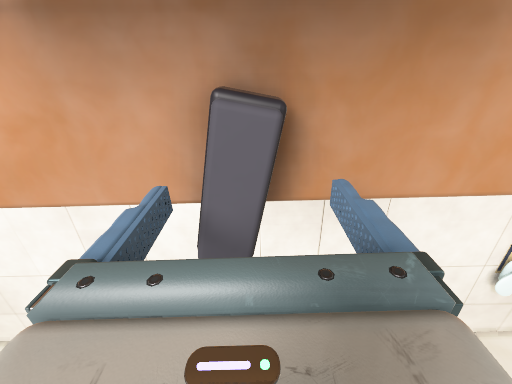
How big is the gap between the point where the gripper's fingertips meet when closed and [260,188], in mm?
9

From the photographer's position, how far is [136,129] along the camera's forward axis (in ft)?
0.62

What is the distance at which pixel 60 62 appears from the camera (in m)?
0.17

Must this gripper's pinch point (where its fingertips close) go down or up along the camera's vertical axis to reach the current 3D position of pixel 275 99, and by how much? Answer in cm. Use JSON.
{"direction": "up", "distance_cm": 6.3}

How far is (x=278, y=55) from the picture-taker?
16.6 centimetres

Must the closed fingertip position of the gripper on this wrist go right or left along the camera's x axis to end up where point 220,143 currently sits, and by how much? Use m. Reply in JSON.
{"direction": "left", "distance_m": 0.019}

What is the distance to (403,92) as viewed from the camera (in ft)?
0.58

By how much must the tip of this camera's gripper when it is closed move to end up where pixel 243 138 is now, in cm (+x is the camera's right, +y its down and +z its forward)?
(-0.4, -3.6, -1.5)

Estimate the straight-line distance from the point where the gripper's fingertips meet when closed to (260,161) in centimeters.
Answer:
2.5

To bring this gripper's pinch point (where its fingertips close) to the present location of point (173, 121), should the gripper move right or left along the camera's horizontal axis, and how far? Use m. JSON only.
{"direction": "left", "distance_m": 0.061}

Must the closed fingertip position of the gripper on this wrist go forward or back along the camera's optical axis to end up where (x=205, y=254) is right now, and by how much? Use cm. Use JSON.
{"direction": "forward", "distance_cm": 2.8}

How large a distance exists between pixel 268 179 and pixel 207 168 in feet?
0.14

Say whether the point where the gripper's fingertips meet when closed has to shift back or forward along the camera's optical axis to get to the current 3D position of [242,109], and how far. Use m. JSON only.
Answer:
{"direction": "back", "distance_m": 0.023}

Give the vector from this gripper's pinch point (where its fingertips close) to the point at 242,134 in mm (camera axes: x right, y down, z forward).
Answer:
(-4, -38, -16)

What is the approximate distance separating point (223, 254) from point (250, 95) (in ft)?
0.40

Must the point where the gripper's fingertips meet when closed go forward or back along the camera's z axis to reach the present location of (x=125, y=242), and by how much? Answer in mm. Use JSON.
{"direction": "back", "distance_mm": 56}

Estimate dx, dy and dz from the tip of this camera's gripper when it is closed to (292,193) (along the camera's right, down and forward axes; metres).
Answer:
(0.037, -0.001, 0.052)

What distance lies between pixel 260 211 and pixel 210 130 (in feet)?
0.22

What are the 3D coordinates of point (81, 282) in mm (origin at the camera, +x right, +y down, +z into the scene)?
(-51, 27, 70)

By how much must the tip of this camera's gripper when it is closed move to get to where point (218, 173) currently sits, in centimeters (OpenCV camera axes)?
(-2.1, -1.5, -0.5)
